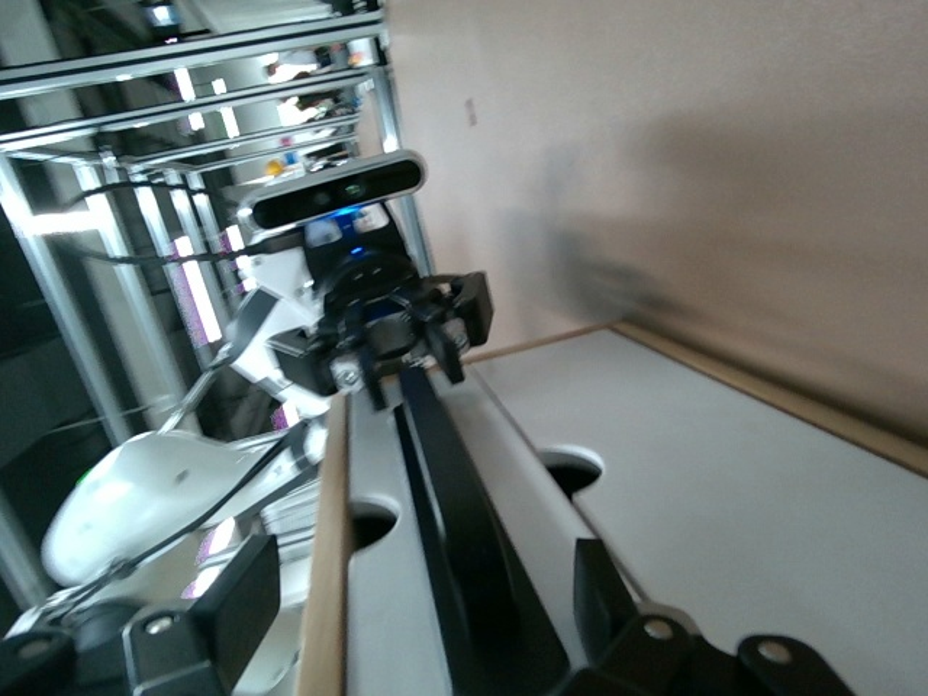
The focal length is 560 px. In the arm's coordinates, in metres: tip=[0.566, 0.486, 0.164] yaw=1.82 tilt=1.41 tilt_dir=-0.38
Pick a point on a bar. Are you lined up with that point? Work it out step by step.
Bar: at (451, 509)
Where the gripper would land if lowered straight down: (906, 404)
Offset right in the picture ≈ -0.004 m
Offset up in the picture ≈ 0.024 m (as if seen from straight overhead; perspective puts the point's pixel below the landing spot)
Picture right, in the arm's axes = (cos(yaw), sin(yaw)) = (cos(1.82), sin(1.82)) = (-0.247, 0.969)
Picture up, in the arm's axes = (-sin(yaw), cos(yaw)) = (-0.969, -0.247)
Move = offset right * picture right + offset up * picture up = -0.004 * (-0.247, 0.969) + 0.024 * (-0.969, -0.247) = (-0.022, -0.010) m
New position = tip + move = (0.566, 0.486) + (-0.022, -0.010) = (0.544, 0.476) m
Length of the move = sqrt((-0.022)^2 + (-0.010)^2) = 0.024 m
Lined up (within 0.02 m)? 0.024 >= 0.02, so no
